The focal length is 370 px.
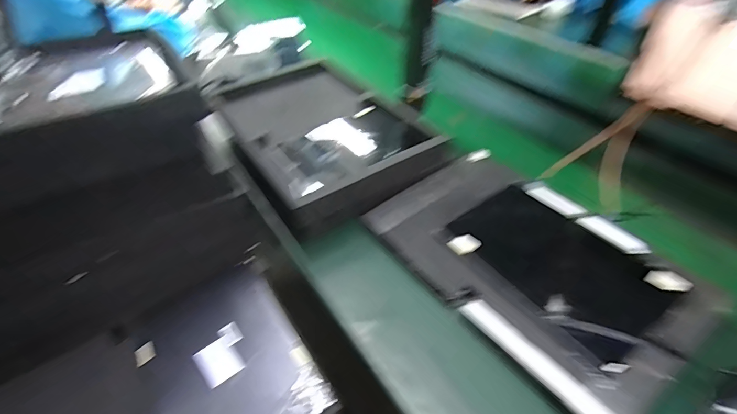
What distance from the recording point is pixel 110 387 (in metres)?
0.437

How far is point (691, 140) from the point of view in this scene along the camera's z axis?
0.671 meters

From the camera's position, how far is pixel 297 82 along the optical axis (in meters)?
0.810

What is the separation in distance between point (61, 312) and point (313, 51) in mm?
1310

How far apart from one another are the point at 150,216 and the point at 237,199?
0.340ft

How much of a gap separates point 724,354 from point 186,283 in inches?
25.16

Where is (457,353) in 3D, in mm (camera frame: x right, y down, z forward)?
(104, 172, 437)

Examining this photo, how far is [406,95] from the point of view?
0.738 metres

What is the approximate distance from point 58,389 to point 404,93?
69.1 cm

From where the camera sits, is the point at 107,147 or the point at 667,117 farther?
the point at 667,117

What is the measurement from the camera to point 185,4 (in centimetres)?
132.4

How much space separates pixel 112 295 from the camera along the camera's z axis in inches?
17.99

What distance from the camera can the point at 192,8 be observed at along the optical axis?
136.2 centimetres

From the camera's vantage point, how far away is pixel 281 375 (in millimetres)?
438

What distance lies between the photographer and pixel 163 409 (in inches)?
16.57

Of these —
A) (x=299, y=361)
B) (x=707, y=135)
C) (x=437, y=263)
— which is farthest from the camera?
(x=707, y=135)

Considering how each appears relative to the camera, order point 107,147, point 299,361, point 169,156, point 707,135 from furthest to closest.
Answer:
point 707,135 > point 299,361 > point 169,156 > point 107,147

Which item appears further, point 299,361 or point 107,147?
point 299,361

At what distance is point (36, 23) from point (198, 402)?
0.971 metres

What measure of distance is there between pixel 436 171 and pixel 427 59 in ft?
0.717

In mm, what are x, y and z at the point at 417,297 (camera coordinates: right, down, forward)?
(63, 117, 480)

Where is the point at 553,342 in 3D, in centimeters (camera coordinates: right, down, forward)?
(20.4, 14.9, 41.1)

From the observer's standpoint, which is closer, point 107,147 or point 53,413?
point 107,147
